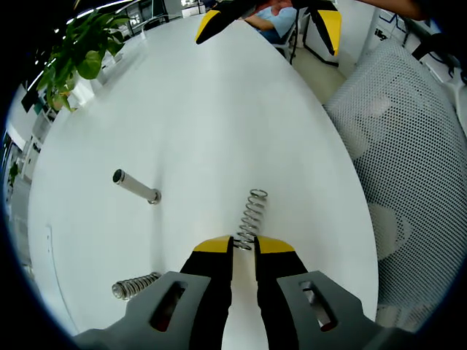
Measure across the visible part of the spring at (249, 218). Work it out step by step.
Actual size ~ 1.7 cm
Edge pixels: (243, 216), (261, 222)
Size in pixels = sqrt((261 - 243)**2 + (222 - 216)**2) = 19 px
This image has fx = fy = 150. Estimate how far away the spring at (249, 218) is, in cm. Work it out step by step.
Distance from the camera = focal length * actual size / size in pixels = 150 * 1.7 / 19 = 13.4 cm
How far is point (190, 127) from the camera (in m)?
0.17
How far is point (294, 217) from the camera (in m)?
0.13
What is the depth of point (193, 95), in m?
0.20
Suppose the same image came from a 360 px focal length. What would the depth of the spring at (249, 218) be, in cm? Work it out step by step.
Distance from the camera = focal length * actual size / size in pixels = 360 * 1.7 / 19 = 32.2 cm
